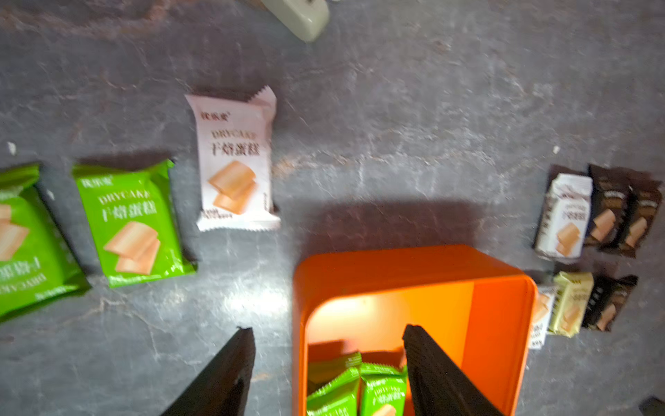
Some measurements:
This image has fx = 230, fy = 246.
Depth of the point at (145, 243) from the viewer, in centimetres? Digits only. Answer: 14.9
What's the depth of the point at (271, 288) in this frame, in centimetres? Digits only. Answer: 19.1
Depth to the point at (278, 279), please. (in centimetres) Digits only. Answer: 19.1
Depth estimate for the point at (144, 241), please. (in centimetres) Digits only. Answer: 14.9
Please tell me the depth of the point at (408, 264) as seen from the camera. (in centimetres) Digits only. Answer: 18.4
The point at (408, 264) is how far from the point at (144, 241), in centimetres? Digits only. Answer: 18.5
